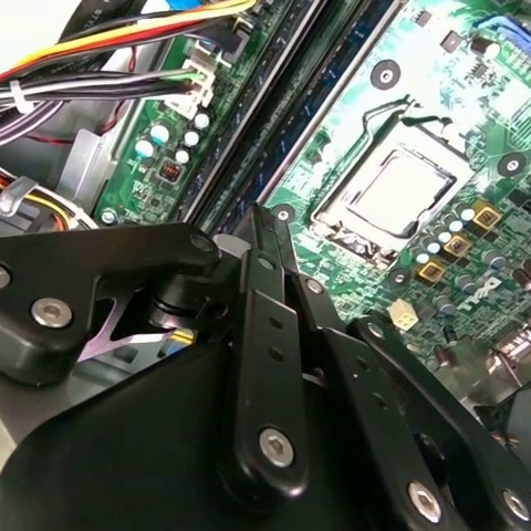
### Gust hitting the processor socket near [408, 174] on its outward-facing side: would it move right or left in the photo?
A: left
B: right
A: left

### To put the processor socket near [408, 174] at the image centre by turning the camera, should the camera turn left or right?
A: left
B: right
B: right

